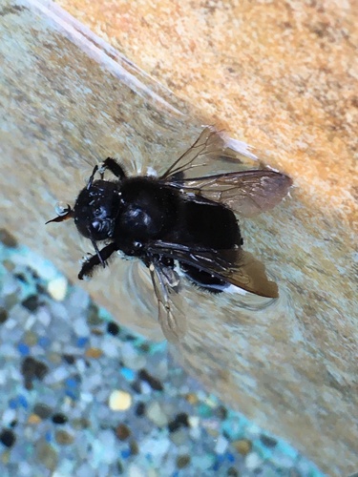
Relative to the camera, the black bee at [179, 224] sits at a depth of 109 mm.
